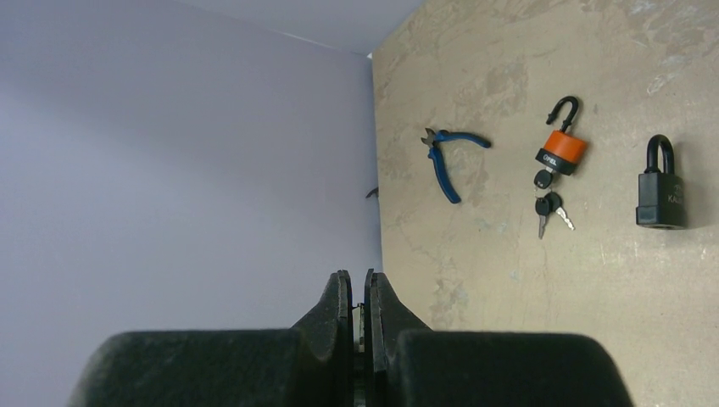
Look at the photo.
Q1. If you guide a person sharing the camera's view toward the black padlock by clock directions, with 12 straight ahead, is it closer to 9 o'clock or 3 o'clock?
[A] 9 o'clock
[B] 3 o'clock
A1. [B]

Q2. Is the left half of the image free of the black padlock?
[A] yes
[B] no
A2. [A]

